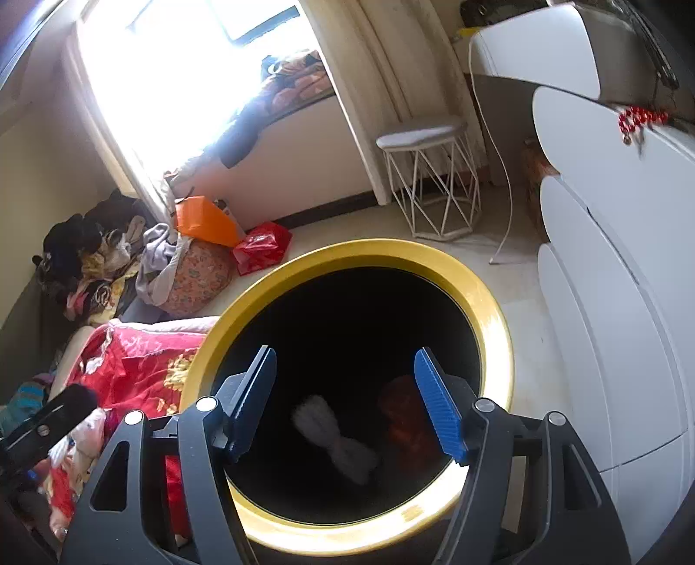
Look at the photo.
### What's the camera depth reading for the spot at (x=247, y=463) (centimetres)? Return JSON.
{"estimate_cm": 17.8}

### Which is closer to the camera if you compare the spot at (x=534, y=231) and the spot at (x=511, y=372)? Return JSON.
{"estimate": "spot at (x=511, y=372)"}

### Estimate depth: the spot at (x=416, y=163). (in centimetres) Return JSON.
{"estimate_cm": 80.3}

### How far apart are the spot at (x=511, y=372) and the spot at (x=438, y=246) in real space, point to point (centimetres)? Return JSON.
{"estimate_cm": 94.7}

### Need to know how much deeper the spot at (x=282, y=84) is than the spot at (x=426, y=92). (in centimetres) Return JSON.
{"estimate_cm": 13.8}

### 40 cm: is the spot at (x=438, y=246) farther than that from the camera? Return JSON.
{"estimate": true}

